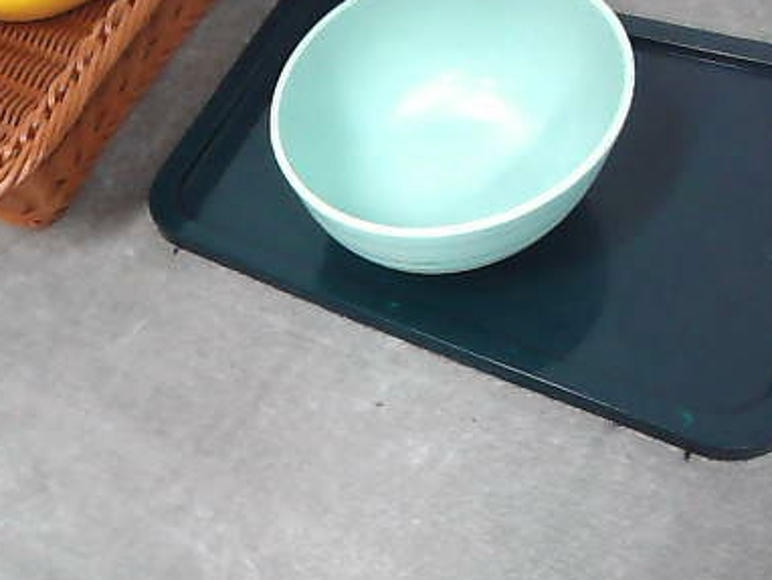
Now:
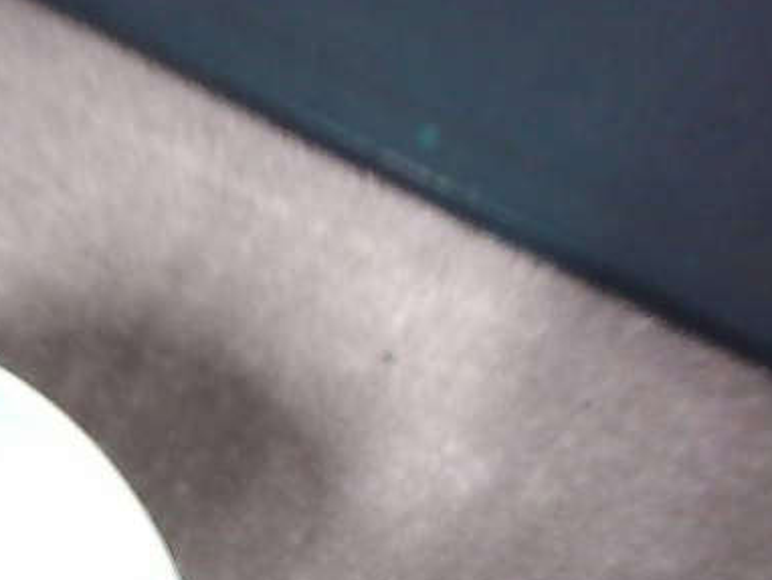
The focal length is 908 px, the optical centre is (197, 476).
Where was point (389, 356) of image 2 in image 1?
[379, 404]
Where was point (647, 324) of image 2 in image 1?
[501, 384]
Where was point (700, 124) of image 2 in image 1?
[520, 298]
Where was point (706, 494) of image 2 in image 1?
[532, 456]
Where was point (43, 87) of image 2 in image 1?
[215, 297]
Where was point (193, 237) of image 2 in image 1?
[285, 357]
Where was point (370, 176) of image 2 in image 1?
[370, 327]
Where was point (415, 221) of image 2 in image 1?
[391, 345]
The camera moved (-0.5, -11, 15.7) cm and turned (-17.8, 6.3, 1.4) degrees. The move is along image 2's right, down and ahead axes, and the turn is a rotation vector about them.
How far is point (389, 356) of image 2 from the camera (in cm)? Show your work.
Same point in image 1: (379, 404)
Lens distortion: small
Without the rotation = (379, 404) rotated by (17.8, -6.3, -1.4) degrees = (281, 103)
Shift in y = 103 - 356 = -253 px
Pixels from centre = 103 - 476 = -373 px
Depth = (focal length * move down - pixels from centre * move ahead) / shift = (908 * (-11) - (-373) * 15.7) / (-253) = (-9988 - (-5856.1)) / (-253) = -4131.9 / (-253) = 16.3 cm
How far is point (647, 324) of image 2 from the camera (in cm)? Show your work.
Same point in image 1: (501, 384)
Lens distortion: small
Without the rotation = (501, 384) rotated by (17.8, -6.3, -1.4) degrees = (408, 80)
Shift in y = 80 - 324 = -244 px
Pixels from centre = 80 - 476 = -396 px
Depth = (focal length * move down - pixels from centre * move ahead) / shift = (908 * (-11) - (-396) * 15.7) / (-244) = (-9988 - (-6217.2)) / (-244) = -3770.8 / (-244) = 15.5 cm
